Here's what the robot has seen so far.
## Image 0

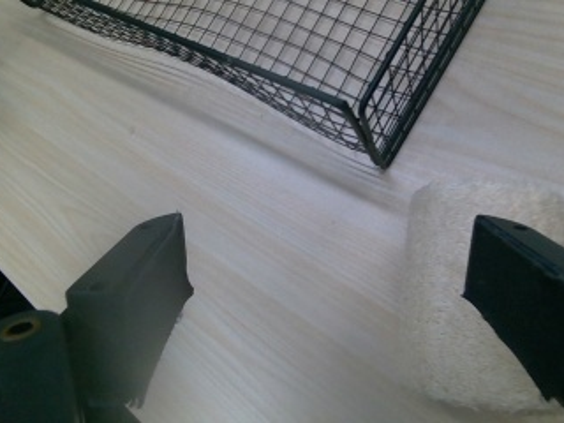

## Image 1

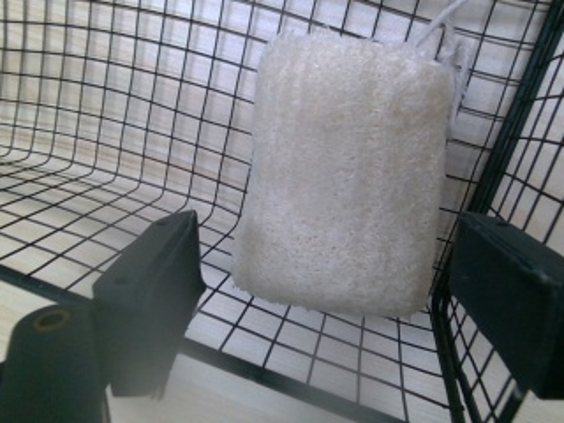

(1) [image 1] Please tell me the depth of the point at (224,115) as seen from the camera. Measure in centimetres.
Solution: 17 centimetres
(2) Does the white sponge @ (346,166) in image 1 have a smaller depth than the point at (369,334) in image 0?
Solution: yes
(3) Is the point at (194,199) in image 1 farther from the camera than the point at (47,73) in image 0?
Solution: no
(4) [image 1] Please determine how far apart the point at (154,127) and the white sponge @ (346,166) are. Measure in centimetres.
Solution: 12 centimetres
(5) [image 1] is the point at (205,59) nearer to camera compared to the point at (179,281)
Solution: no
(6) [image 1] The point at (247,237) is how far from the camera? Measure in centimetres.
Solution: 11 centimetres
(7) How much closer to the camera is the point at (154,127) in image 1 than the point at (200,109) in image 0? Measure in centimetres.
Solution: 8 centimetres
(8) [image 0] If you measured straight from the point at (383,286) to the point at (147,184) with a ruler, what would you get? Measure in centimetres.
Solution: 17 centimetres
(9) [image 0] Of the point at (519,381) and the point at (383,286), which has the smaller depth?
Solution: the point at (519,381)
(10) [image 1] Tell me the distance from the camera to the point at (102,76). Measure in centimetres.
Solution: 18 centimetres
